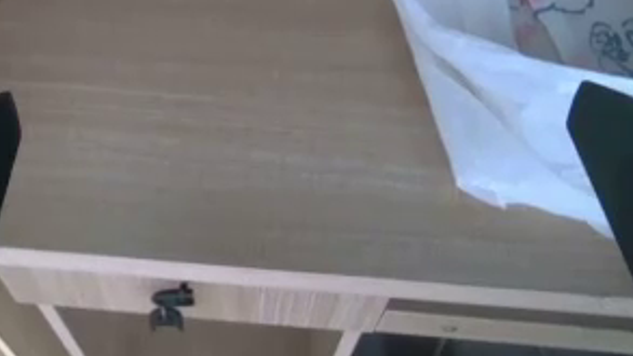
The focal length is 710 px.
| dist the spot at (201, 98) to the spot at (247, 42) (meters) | 0.061 |
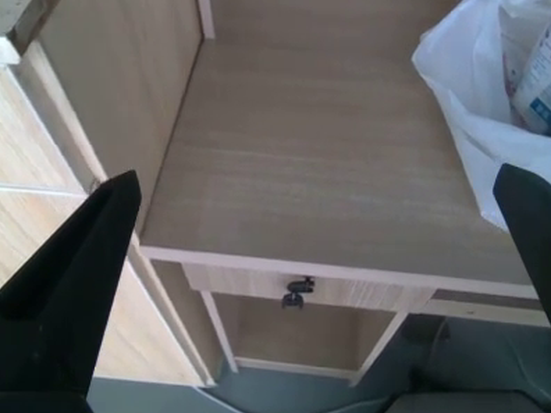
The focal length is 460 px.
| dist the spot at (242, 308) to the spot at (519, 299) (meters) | 0.612 |
